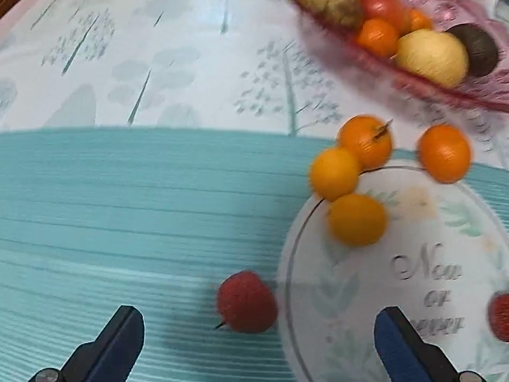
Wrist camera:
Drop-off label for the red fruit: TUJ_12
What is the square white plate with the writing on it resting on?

The white plate with writing is round, not square, and it rests on the table covering.

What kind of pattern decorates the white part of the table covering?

It has a pattern of plants and flowers.

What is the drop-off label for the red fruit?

The drop-off label for the red fruit is TUJ_12.

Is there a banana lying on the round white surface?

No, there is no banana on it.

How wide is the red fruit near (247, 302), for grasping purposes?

roughly 31 millimetres

